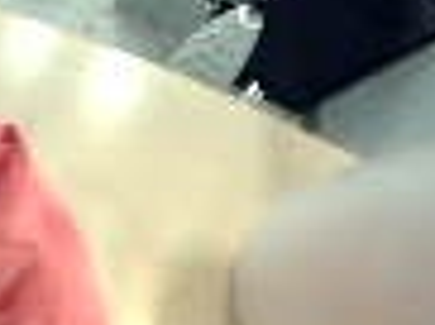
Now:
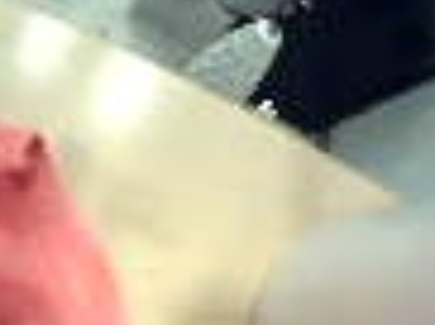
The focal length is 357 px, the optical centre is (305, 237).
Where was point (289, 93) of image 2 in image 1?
[273, 74]
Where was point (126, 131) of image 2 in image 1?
[101, 117]
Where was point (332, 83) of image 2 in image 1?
[314, 62]
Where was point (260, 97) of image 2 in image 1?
[246, 80]
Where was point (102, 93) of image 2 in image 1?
[82, 86]
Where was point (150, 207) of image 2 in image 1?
[133, 182]
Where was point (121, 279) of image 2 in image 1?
[111, 244]
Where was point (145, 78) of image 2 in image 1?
[122, 70]
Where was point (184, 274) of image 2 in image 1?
[165, 238]
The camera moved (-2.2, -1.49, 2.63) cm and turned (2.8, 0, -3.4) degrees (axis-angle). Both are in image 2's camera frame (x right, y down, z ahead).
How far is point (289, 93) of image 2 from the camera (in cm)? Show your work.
In image 1: (273, 74)
Lens distortion: too large to triangulate
Depth by eye ~ 112.0 cm
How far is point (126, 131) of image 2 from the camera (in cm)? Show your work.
In image 1: (101, 117)
Lens distortion: too large to triangulate
Depth by eye ~ 18.7 cm
